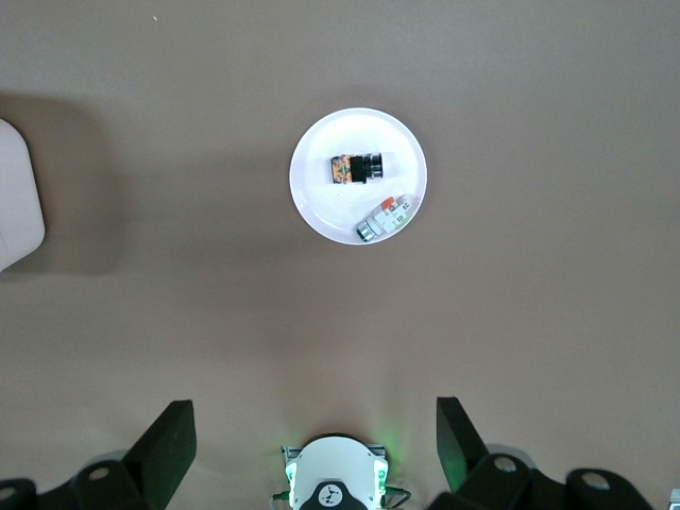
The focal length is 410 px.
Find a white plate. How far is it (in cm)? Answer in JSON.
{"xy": [332, 207], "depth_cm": 58.3}
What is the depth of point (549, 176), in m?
0.563
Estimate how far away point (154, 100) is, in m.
0.540
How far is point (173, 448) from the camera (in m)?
0.131
